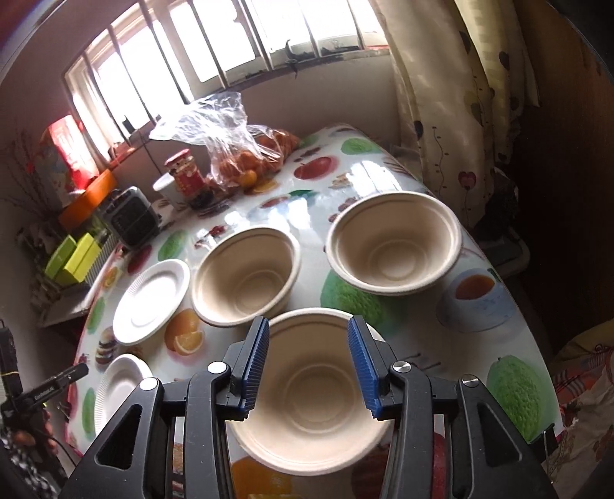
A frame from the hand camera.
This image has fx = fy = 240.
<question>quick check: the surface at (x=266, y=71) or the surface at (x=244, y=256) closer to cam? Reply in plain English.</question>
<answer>The surface at (x=244, y=256), by the look of it.</answer>
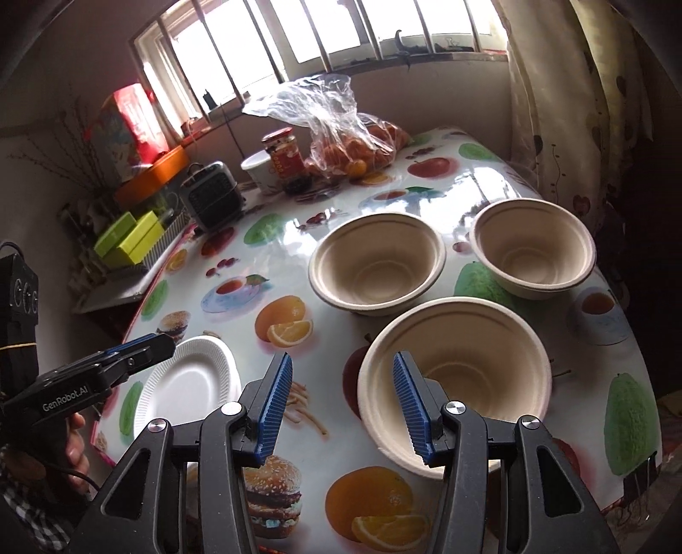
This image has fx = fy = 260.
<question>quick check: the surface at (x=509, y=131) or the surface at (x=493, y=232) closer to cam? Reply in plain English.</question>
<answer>The surface at (x=493, y=232), by the look of it.</answer>
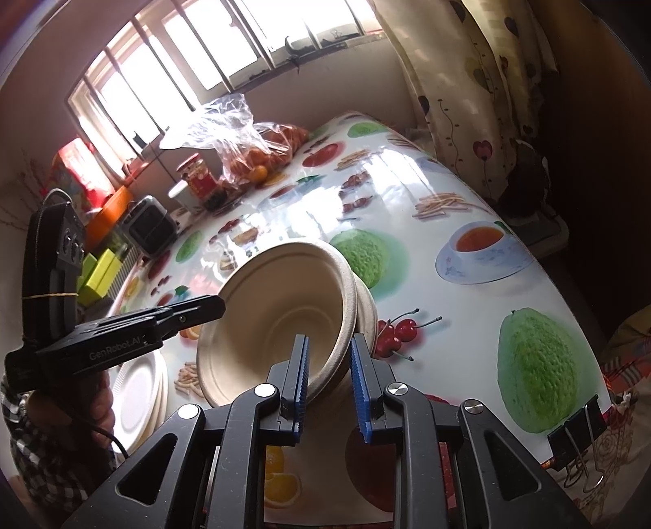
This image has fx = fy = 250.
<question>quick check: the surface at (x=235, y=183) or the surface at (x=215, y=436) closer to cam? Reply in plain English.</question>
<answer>The surface at (x=215, y=436), by the look of it.</answer>
